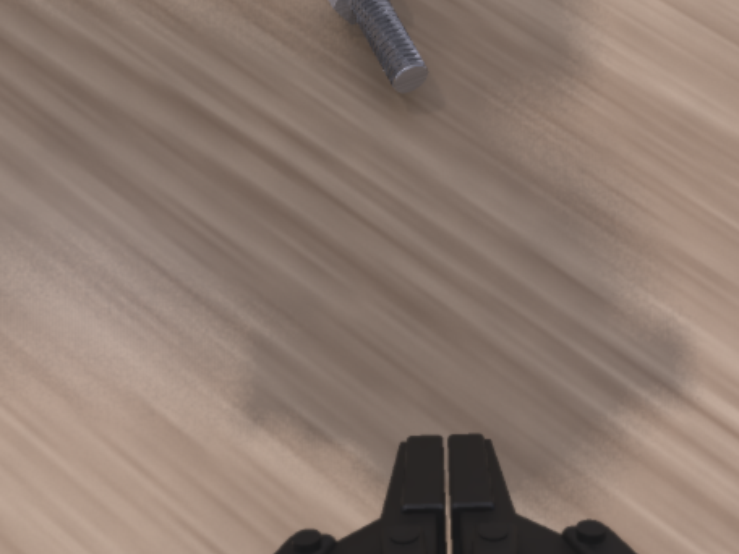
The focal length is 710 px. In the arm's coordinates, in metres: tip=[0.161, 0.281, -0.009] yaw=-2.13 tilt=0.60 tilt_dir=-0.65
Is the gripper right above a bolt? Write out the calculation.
Bolt: at (367, 2)
Going straight down, the gripper lands at: (439, 491)
Gap right in the picture ≈ -0.018 m
Gap up in the picture ≈ 0.142 m
Picture right, in the arm's axes = (cos(yaw), sin(yaw)) = (cos(-2.13), sin(-2.13)) = (-0.531, -0.848)
Picture up, in the arm's axes = (-sin(yaw), cos(yaw)) = (0.848, -0.531)
Move = gap right · picture right + gap up · picture up = -0.018 · (-0.531, -0.848) + 0.142 · (0.848, -0.531) = (0.130, -0.060) m
New position = tip + move = (0.161, 0.281) + (0.130, -0.060) = (0.291, 0.221) m
Length of the move = √(0.130² + (-0.060)²) = 0.143 m
Lined up (within 0.02 m)? 0.143 ≥ 0.02, so no
